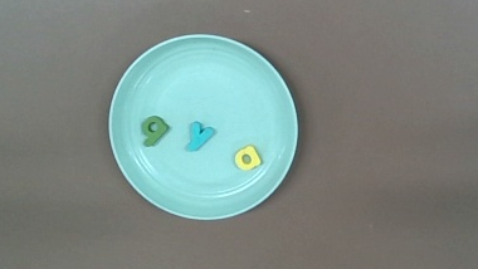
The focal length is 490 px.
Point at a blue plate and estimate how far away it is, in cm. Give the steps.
Location: (211, 82)
Edge pixels: (110, 127), (297, 127)
Span in pixels = 297 − 110 = 187 px
Actual span ≈ 19.8 cm
Distance from the camera = focal length × actual span / span in pixels = 490 × 19.8 / 187 = 51.9 cm
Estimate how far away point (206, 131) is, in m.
0.526
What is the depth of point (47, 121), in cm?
54.0
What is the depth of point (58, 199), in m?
0.556
